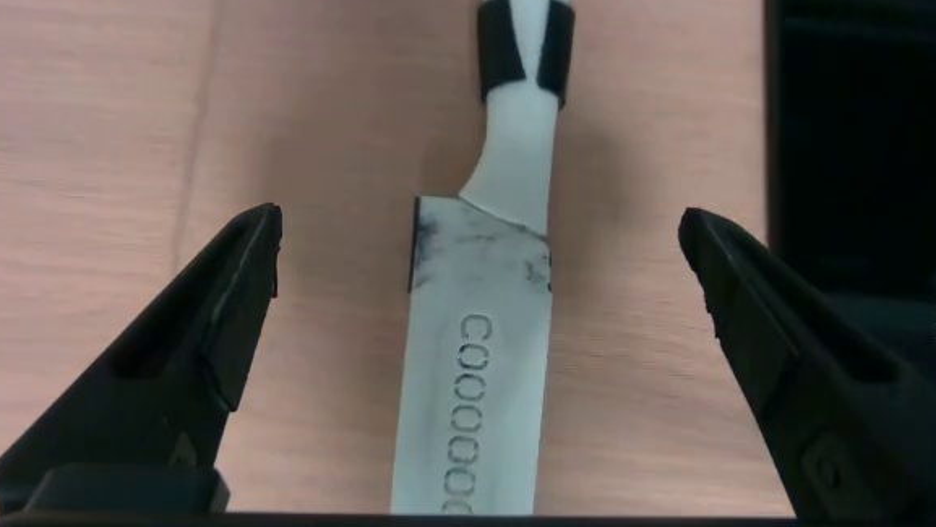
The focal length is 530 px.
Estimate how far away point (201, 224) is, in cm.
17.7
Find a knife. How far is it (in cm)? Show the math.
Pixel: (482, 261)
Edge pixels: (416, 223), (545, 234)
Apparent size = √((545 − 416)² + (234 − 223)²) = 129 px
Real size ≈ 3.9 cm
Depth = focal length × real size ÷ apparent size = 530 × 3.9 ÷ 129 = 16.0 cm
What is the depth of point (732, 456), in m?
0.166
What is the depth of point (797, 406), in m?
0.083
